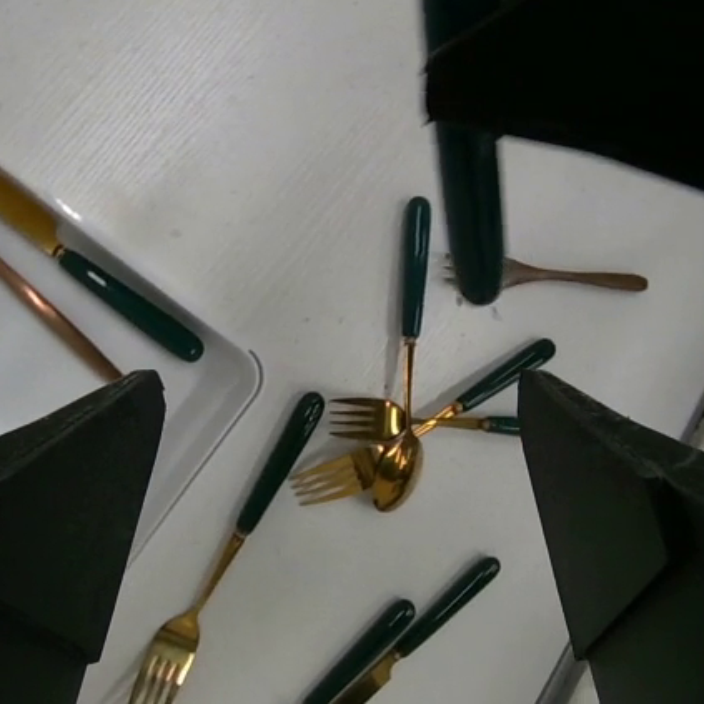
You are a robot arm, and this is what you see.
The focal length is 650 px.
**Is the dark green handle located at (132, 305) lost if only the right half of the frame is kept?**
yes

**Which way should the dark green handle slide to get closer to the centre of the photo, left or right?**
right

